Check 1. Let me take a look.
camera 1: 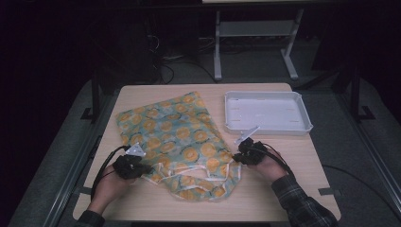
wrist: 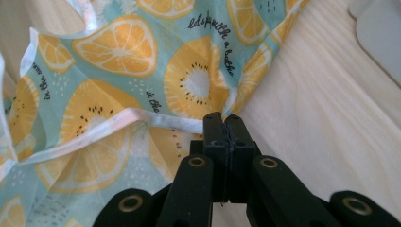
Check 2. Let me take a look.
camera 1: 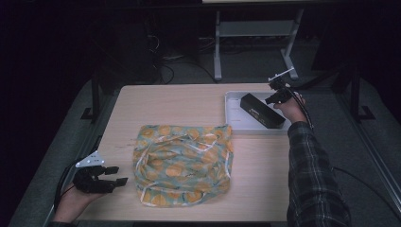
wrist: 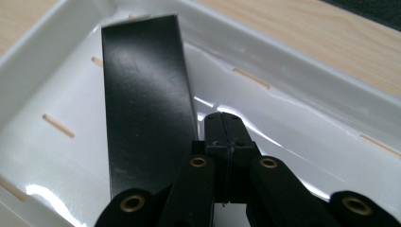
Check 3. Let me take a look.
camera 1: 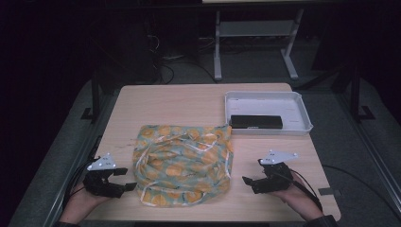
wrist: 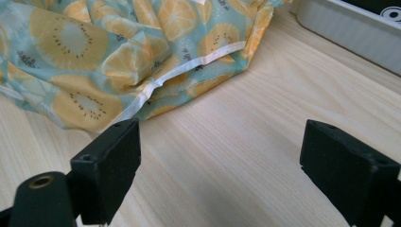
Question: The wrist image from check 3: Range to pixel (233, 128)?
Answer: 6.5 in or so.

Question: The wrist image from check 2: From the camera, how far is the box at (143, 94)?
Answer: Roughly 4.8 in.

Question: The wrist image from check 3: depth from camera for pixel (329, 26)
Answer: Pixel (329, 26) sits about 7.8 in away.

